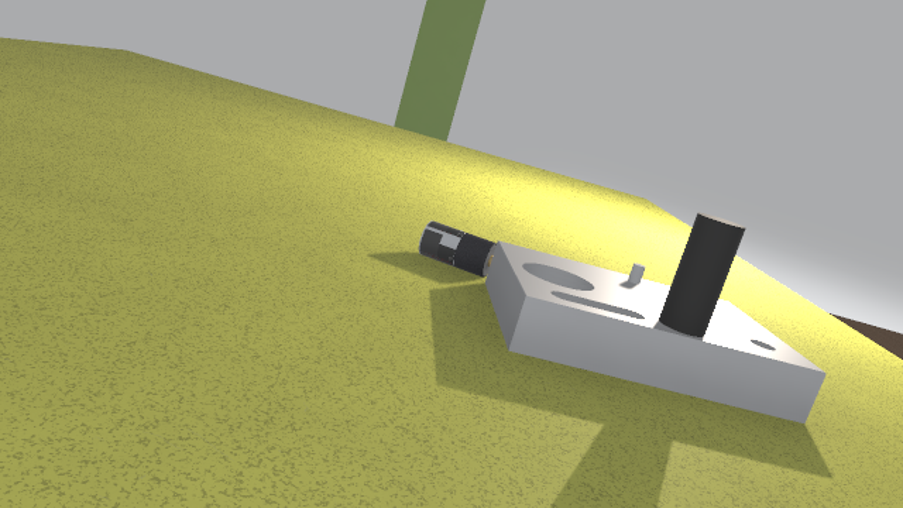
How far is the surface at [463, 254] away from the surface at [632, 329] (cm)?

15.4

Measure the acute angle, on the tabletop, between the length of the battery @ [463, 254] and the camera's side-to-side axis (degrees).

20

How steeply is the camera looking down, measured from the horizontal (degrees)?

13

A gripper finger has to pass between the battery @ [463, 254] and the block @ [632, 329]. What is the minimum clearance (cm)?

0.4

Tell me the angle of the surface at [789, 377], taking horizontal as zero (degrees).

90

